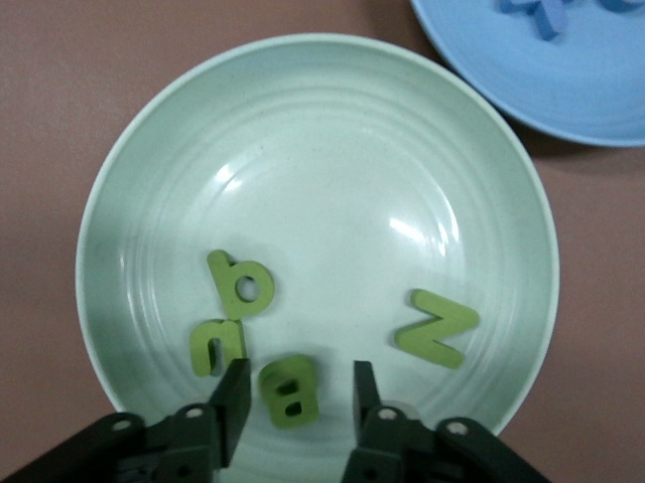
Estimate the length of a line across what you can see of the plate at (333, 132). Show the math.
Actual size ≈ 19.6 cm
Edge pixels: (81, 326), (542, 188)
Apparent size = √((542 − 81)² + (326 − 188)²) = 481 px
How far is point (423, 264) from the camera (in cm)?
18.4
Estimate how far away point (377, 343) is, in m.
0.184
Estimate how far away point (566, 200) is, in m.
0.191
